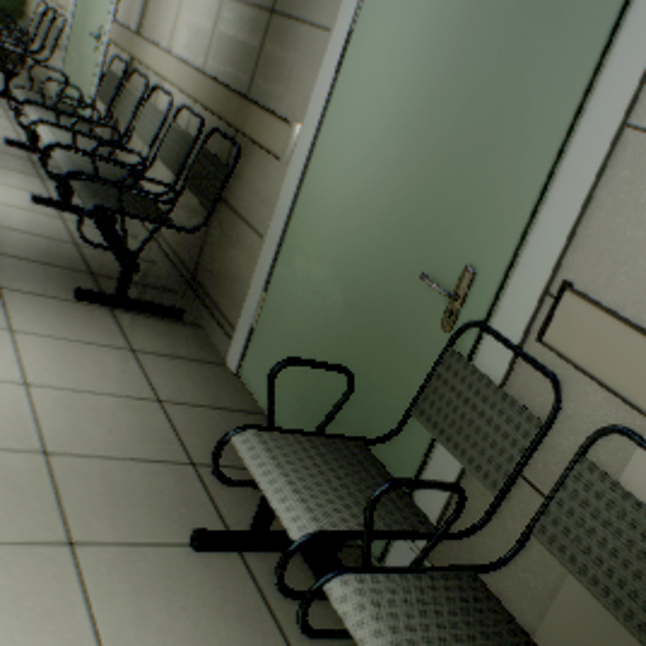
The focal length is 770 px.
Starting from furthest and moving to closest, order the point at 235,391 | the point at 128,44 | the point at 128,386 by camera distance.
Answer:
the point at 128,44 > the point at 235,391 > the point at 128,386

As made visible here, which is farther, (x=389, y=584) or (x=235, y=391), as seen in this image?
(x=235, y=391)

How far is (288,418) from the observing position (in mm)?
3360

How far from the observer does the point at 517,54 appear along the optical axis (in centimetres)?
247

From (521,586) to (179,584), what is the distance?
0.99 m

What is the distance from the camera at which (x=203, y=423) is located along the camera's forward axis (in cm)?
329

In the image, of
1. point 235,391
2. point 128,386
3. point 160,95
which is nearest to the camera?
point 128,386

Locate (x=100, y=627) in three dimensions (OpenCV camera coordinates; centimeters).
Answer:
(-56, 78, 198)

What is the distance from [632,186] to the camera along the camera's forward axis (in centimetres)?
200

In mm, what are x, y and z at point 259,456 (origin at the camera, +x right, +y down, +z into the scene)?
(-165, 378, 2141)

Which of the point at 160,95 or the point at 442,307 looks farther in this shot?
the point at 160,95

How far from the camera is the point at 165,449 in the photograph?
297cm

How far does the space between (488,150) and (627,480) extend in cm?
120

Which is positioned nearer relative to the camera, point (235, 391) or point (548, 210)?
point (548, 210)

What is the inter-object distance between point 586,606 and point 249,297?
8.09 ft

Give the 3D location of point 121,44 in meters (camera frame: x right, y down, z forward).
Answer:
(-1.50, -2.11, 6.75)

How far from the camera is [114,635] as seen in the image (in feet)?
6.46

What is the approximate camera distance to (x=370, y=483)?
2.18m

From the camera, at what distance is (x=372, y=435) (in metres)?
2.78

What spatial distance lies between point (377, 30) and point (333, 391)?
4.76ft

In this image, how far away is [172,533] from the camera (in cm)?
247

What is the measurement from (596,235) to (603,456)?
61cm

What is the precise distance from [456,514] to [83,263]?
338 centimetres
